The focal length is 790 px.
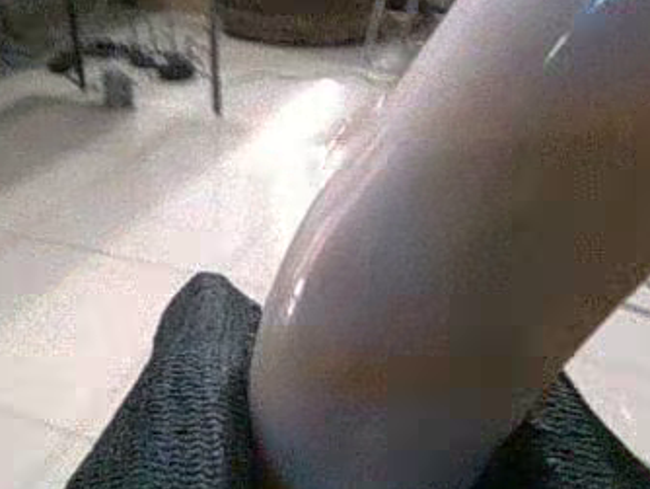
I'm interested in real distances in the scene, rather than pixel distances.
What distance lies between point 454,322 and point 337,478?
1.7cm

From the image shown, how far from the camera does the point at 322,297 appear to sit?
6.0 cm

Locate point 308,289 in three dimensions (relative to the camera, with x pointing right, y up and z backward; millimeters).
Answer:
(-1, -4, -61)

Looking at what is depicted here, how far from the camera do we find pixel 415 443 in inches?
2.44

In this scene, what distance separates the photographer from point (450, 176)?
0.057 meters

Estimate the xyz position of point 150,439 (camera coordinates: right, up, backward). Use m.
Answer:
(-0.013, -0.015, -0.058)

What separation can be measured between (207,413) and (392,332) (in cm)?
1.6

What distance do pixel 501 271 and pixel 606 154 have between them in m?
0.011

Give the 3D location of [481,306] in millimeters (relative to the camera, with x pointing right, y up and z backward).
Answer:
(11, -5, -58)

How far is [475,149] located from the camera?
0.187 ft

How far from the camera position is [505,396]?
0.061 meters

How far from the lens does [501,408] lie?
6.2cm

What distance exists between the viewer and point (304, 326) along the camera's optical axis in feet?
0.201

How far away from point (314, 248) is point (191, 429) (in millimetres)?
17

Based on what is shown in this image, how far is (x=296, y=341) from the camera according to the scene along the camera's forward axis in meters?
0.062

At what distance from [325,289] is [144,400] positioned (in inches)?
0.69

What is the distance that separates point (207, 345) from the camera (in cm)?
7.0
